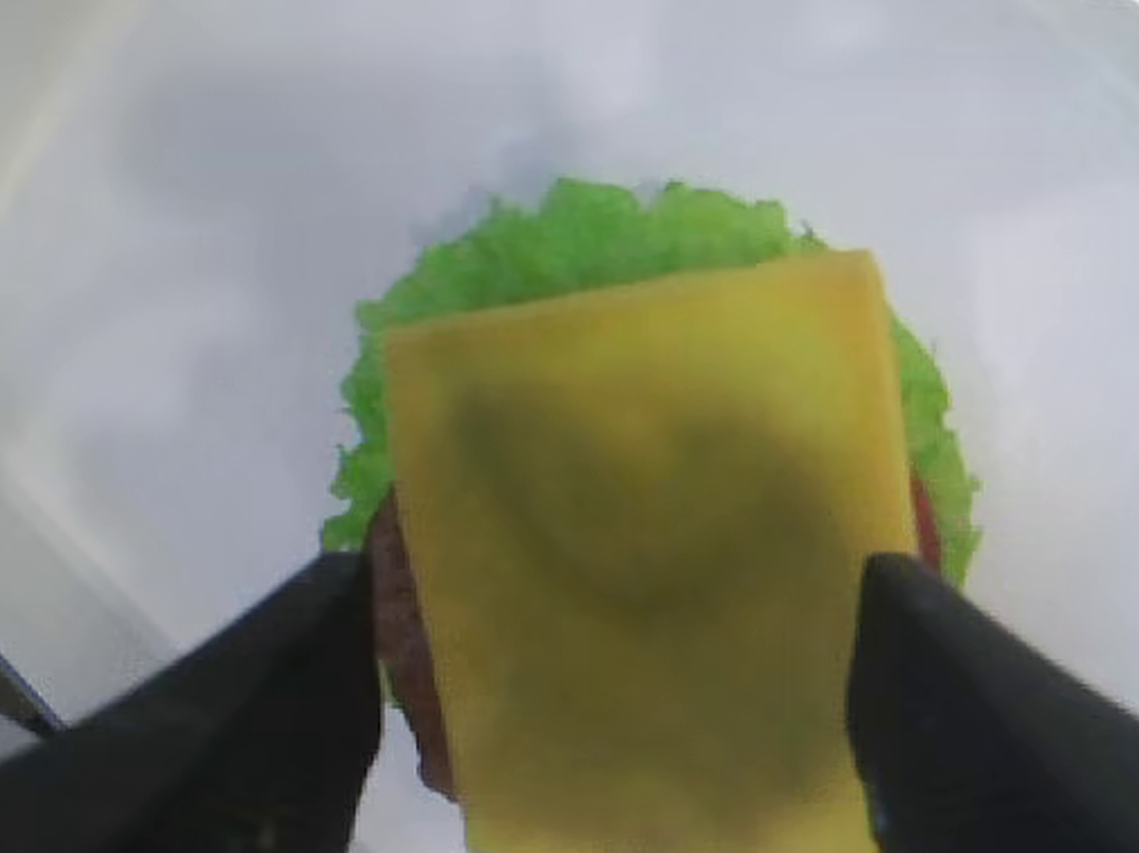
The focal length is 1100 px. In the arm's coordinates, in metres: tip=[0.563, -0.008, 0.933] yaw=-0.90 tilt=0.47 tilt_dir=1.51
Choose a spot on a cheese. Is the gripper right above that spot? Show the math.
Cheese: at (658, 557)
Spot straight below the gripper: (720, 557)
Error right in the picture ≈ -0.011 m
Error up in the picture ≈ -0.001 m
Picture right, in the arm's axes = (cos(yaw), sin(yaw)) = (cos(-0.90), sin(-0.90)) = (0.622, -0.783)
Picture up, in the arm's axes = (-sin(yaw), cos(yaw)) = (0.783, 0.622)
Move = error right × picture right + error up × picture up = -0.011 × (0.622, -0.783) + (-0.001) × (0.783, 0.622) = (-0.008, 0.008) m
Goal = tip + move = (0.563, -0.008) + (-0.008, 0.008) = (0.555, 0.000) m
Distance to move = √((-0.008)² + 0.008²) = 0.011 m
Lined up (within 0.02 m)? 0.011 < 0.02, so yes
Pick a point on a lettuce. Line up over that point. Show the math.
Lettuce: at (633, 219)
Spot straight below the gripper: (720, 557)
Error right in the picture ≈ -0.023 m
Error up in the picture ≈ 0.054 m
Picture right, in the arm's axes = (cos(yaw), sin(yaw)) = (cos(-0.90), sin(-0.90)) = (0.622, -0.783)
Picture up, in the arm's axes = (-sin(yaw), cos(yaw)) = (0.783, 0.622)
Move = error right × picture right + error up × picture up = -0.023 × (0.622, -0.783) + 0.054 × (0.783, 0.622) = (0.028, 0.052) m
Goal = tip + move = (0.563, -0.008) + (0.028, 0.052) = (0.591, 0.044) m
Distance to move = √(0.028² + 0.052²) = 0.059 m
Lined up before the move (within 0.02 m)? 0.059 ≥ 0.02, so no
